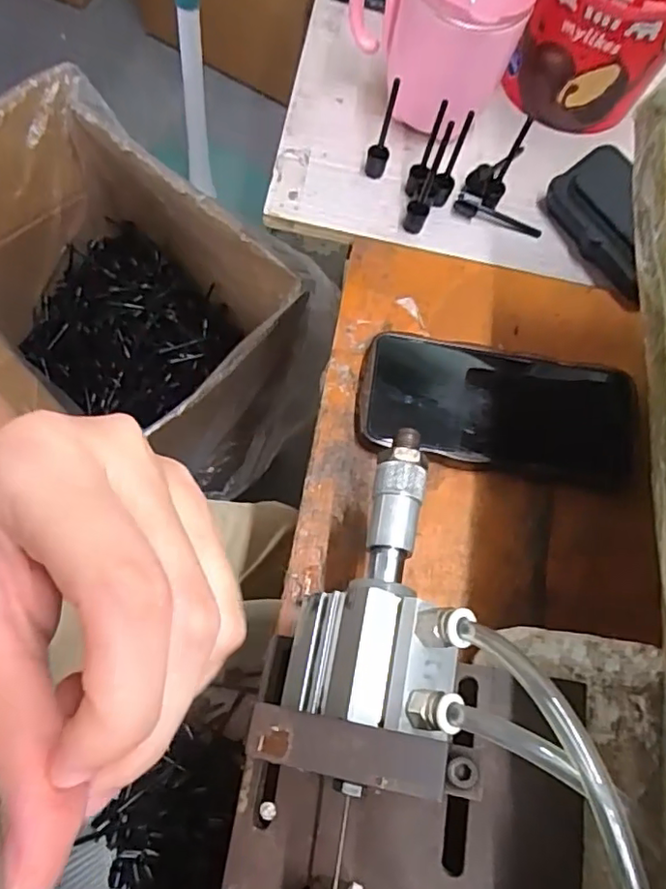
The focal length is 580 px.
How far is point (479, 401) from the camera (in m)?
0.346
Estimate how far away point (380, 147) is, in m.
0.380
